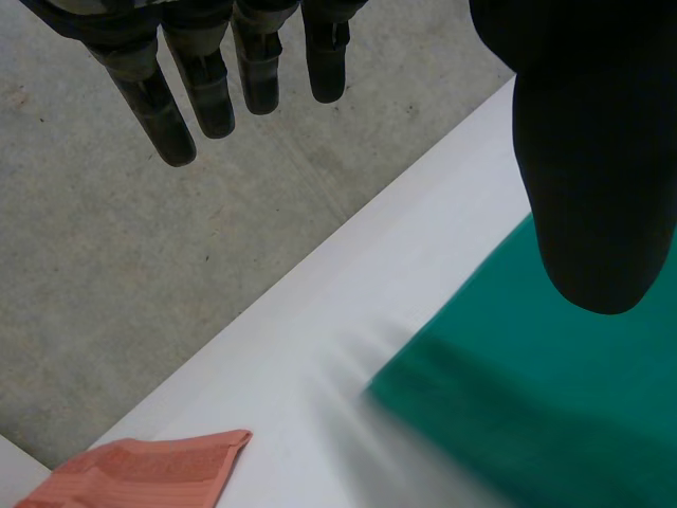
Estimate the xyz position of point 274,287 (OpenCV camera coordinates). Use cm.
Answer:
(-10.2, 4.7, 65.4)

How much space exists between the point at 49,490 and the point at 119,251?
0.297 metres

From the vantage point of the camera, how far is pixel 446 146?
67.5 centimetres

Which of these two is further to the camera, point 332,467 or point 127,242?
point 127,242

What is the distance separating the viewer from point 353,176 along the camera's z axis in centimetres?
69.2

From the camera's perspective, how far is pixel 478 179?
1.530 feet

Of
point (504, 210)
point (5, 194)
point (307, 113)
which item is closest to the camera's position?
point (504, 210)

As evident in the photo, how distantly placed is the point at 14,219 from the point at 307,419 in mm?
497

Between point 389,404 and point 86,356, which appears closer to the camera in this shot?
point 389,404

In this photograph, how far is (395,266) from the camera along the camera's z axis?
421 mm

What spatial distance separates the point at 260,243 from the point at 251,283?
64 millimetres

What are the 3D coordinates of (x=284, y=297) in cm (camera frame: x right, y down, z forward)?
(-7.7, 5.6, 57.9)

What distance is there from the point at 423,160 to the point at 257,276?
334 mm

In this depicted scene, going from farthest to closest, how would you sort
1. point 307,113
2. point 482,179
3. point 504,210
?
point 307,113 > point 482,179 > point 504,210

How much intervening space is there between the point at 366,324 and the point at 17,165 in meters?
0.506

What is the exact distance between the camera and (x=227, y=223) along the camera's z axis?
634 mm

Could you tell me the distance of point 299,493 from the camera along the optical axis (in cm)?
25.0

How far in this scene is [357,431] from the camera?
26.4 cm

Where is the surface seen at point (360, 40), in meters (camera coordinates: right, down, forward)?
(0.033, -0.350, 0.667)

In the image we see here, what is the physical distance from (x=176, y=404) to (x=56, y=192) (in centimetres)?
32.7

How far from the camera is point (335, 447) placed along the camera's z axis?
264 millimetres

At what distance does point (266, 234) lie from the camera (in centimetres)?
65.5

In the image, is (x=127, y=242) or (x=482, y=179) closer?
(x=482, y=179)
